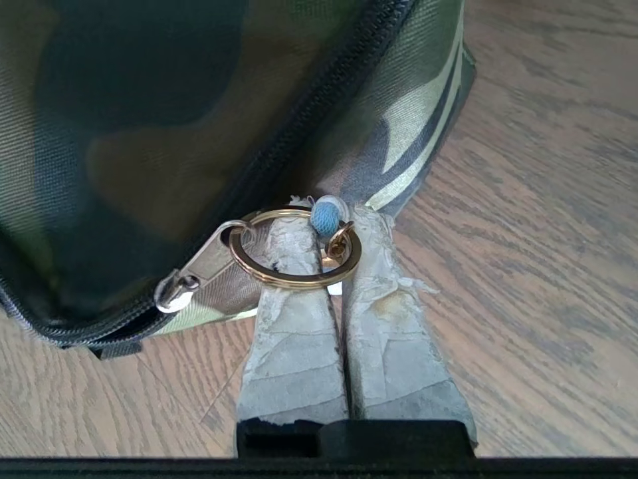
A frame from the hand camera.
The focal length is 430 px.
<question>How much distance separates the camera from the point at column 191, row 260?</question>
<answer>115 millimeters.</answer>
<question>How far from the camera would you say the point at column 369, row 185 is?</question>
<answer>143 millimeters.</answer>
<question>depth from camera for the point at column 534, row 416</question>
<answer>236 millimeters.</answer>
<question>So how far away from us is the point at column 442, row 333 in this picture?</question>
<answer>254 millimeters.</answer>
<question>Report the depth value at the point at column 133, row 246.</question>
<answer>131 millimeters.</answer>
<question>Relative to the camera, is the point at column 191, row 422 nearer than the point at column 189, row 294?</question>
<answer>No.</answer>
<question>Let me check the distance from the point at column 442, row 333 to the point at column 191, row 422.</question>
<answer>190 millimeters.</answer>
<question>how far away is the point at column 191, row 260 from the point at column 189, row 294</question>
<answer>10 millimeters.</answer>
